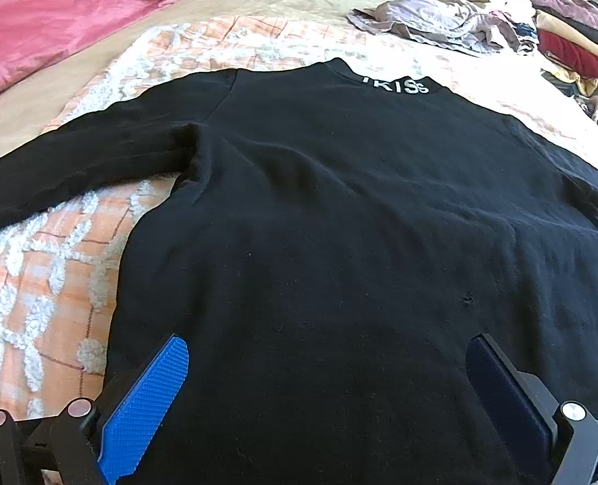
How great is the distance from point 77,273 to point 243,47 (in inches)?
17.21

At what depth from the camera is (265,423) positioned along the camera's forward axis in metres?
0.131

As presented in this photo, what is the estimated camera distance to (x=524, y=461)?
58mm

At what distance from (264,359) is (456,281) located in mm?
113

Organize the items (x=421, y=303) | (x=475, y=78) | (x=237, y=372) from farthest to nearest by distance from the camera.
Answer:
(x=475, y=78) → (x=421, y=303) → (x=237, y=372)

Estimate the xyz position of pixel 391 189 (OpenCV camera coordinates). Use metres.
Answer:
(0.064, -0.037, 0.229)

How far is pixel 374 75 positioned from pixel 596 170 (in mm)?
357

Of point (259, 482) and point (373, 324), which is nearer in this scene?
point (259, 482)

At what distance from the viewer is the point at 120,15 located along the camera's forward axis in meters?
0.601

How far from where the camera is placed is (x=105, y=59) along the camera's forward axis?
1.466 feet

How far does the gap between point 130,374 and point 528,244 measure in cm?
23.6

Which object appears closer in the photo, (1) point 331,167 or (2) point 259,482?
(2) point 259,482

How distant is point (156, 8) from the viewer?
75.5 centimetres

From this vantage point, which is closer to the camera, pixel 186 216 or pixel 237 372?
pixel 237 372

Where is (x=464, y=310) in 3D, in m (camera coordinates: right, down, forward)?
(0.091, 0.037, 0.169)

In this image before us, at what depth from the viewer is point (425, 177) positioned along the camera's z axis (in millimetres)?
256

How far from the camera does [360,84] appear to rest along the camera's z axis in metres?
0.358

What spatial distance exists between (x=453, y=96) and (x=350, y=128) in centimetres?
19.9

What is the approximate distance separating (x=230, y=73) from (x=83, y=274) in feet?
0.851

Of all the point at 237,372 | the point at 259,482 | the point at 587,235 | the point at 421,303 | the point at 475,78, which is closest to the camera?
the point at 259,482

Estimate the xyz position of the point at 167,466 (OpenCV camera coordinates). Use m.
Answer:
(-0.058, 0.094, 0.114)

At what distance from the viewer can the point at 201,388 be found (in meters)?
0.136

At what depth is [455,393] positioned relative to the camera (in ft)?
0.473
